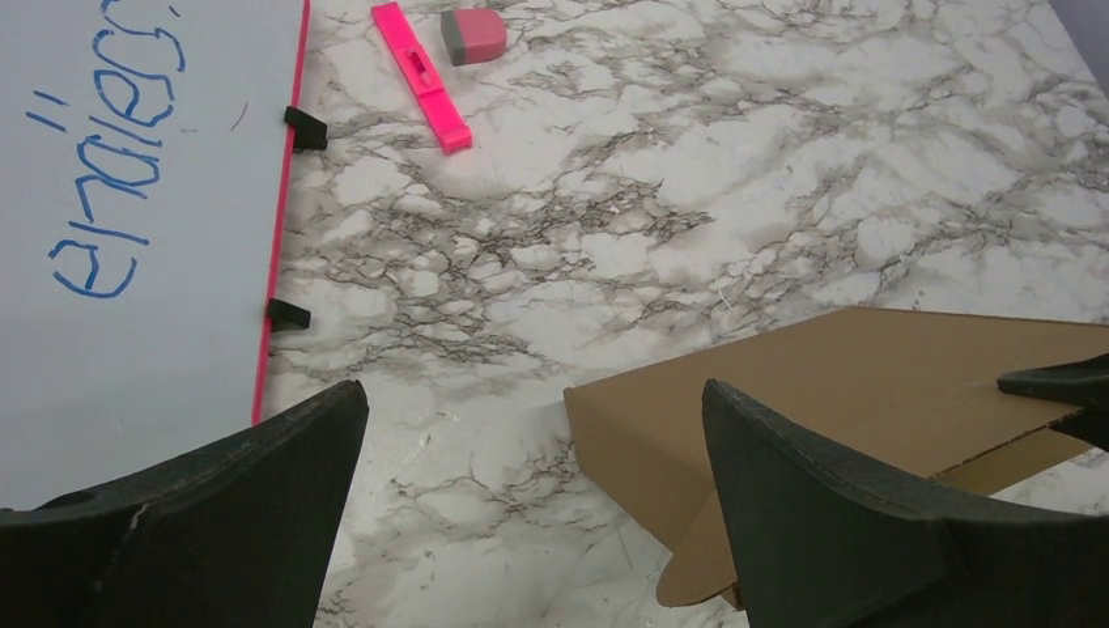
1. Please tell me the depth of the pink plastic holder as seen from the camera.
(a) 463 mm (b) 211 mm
a
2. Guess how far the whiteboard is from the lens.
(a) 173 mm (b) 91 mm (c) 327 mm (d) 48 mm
c
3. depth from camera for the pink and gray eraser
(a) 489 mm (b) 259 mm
a
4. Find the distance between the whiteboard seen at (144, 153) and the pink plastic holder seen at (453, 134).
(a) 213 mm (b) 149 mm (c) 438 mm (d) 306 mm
a
